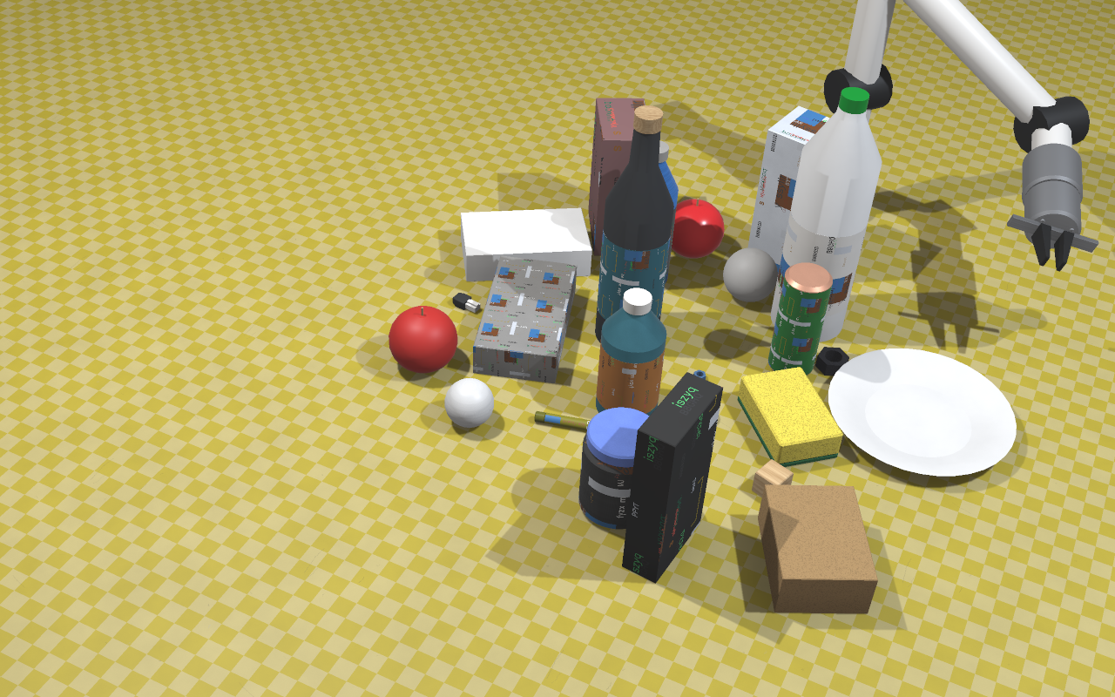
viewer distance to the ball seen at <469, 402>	1.38 metres
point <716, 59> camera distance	2.08 metres
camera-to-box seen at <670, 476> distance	1.16 metres
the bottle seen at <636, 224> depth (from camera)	1.40 metres
